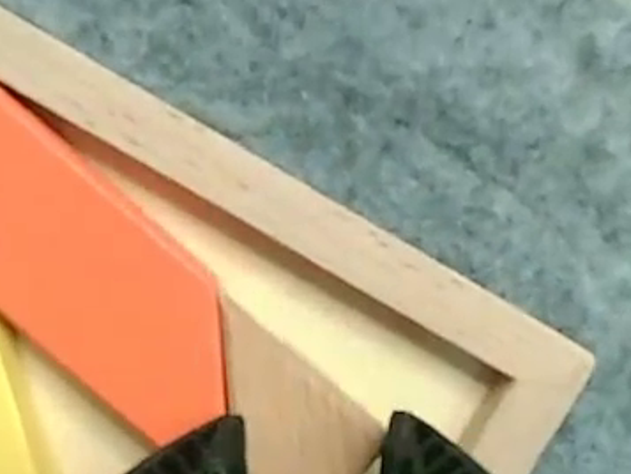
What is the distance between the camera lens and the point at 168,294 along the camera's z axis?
0.12 meters

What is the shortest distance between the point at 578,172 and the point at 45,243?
8.4 centimetres

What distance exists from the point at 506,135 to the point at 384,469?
5.6 cm

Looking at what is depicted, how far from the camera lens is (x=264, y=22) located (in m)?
0.13

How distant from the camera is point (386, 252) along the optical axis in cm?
12.2

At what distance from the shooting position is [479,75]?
12.8 centimetres

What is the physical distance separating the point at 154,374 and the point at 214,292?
0.050ft

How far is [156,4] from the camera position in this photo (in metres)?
0.13

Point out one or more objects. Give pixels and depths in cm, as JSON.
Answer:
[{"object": "tray", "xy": [301, 209], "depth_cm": 12.1}]

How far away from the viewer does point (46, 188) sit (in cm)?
11.8

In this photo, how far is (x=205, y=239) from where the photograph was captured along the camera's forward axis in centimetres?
12.6

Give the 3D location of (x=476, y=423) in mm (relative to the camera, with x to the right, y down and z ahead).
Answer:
(26, 30, 127)

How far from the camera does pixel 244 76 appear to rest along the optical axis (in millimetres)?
128

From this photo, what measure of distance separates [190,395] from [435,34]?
68 mm

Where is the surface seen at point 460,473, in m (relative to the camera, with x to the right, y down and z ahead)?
(0.019, 0.031, 0.105)
